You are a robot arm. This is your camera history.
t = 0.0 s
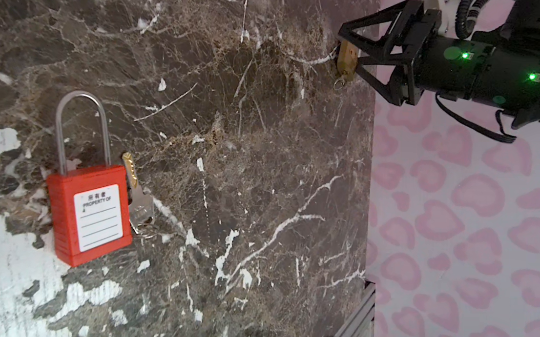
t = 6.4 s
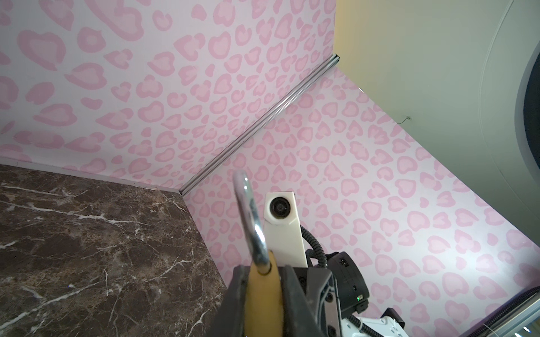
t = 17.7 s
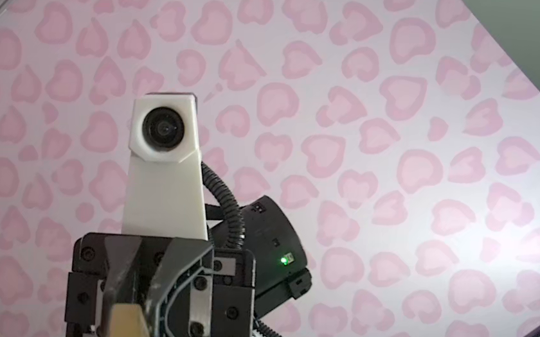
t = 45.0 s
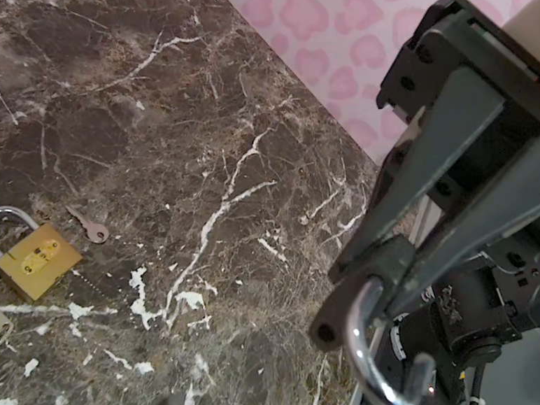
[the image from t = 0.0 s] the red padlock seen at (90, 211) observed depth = 0.160m
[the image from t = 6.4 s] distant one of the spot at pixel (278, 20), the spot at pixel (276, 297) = the spot at pixel (278, 20)
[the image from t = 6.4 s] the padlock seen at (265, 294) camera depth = 0.071m
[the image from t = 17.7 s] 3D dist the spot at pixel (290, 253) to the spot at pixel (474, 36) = 0.663m
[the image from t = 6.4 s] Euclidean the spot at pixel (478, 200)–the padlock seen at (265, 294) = 0.956m
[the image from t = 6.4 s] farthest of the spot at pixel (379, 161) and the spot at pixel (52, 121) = the spot at pixel (379, 161)
